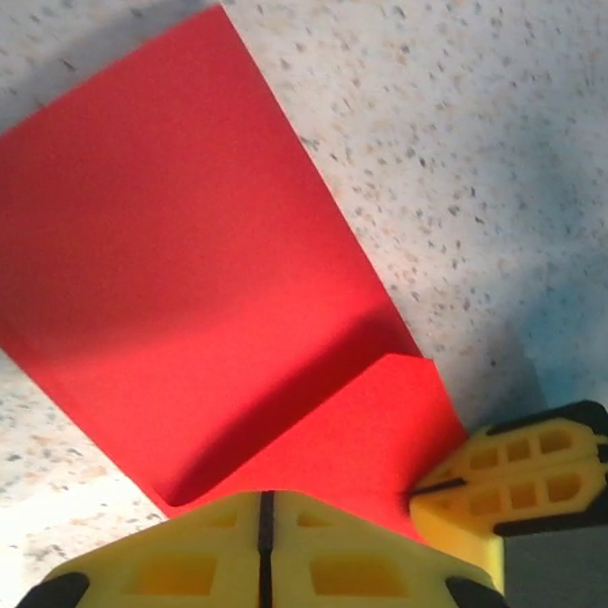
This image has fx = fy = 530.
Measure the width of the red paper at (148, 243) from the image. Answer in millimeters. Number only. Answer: 101
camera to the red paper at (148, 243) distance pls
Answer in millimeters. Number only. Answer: 145
